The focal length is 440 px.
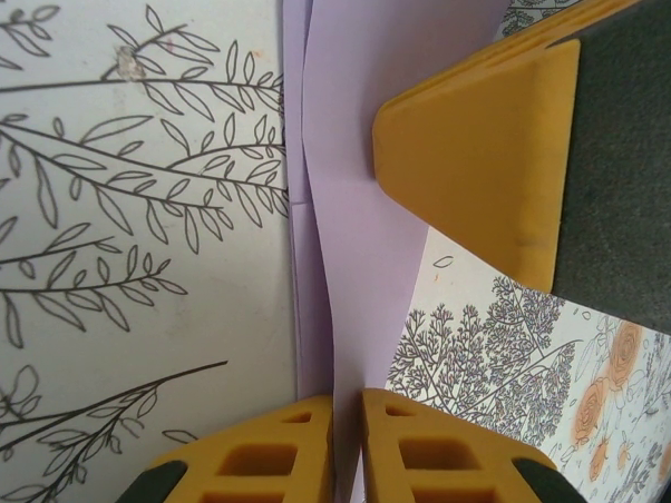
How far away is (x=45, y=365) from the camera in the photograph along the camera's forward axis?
60mm

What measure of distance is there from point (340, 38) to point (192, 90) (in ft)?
0.101

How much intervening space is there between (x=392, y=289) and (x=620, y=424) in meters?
0.201

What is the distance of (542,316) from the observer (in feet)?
0.494

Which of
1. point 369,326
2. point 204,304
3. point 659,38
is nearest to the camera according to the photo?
point 659,38

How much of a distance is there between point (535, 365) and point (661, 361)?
16.3cm

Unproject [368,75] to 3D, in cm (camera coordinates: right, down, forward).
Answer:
(0.7, -3.5, 8.6)

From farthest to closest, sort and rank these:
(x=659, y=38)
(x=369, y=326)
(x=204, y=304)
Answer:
(x=369, y=326) → (x=204, y=304) → (x=659, y=38)

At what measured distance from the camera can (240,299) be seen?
78 millimetres

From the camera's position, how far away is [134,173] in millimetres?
64

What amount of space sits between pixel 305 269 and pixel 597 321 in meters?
0.156

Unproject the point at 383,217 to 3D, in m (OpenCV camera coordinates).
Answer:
(0.010, -0.007, 0.095)

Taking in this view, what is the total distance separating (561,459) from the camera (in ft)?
0.599

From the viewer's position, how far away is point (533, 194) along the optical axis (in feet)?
0.200

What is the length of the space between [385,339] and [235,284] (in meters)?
0.041

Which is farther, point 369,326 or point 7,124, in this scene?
point 369,326

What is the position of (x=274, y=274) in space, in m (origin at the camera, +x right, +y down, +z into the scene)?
(-0.011, 0.004, 0.081)

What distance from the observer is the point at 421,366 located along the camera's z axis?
0.370 feet

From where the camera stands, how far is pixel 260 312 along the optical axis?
8.1cm

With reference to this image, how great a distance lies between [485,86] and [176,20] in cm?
4.6

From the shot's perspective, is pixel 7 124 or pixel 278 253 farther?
pixel 278 253

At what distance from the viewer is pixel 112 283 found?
6.4cm

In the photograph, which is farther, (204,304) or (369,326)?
(369,326)
